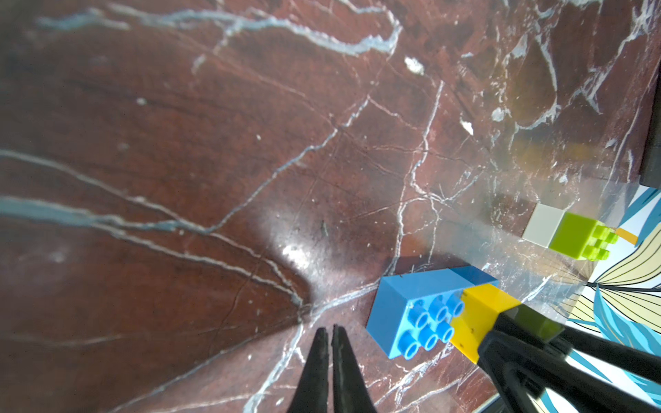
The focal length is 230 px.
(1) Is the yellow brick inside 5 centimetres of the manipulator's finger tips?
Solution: no
